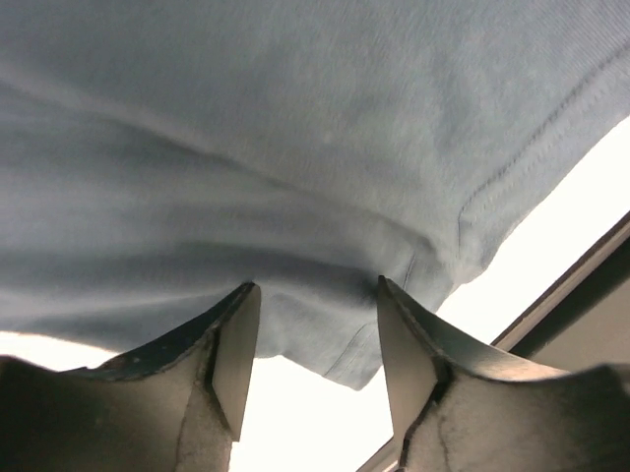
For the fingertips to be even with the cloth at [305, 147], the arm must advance 1.2 cm.
